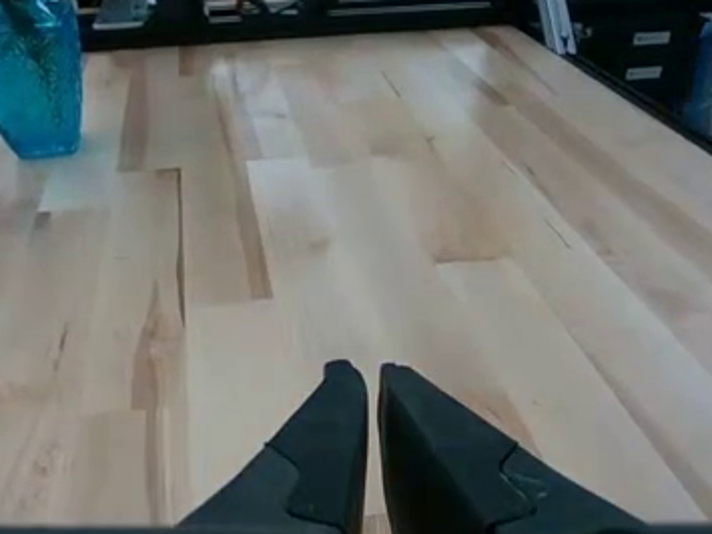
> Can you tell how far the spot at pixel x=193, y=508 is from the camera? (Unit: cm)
Estimated at 22.6 centimetres.
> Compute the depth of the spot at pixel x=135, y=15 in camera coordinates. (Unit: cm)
It's about 65.9 centimetres away.
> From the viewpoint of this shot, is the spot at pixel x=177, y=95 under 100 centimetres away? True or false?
true
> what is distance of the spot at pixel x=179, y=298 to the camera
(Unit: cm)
About 32.3 centimetres from the camera.
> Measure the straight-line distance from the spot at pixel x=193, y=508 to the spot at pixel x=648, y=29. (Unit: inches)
30.0 inches or so.
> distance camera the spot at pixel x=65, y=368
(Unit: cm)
Depth: 27.9 centimetres.
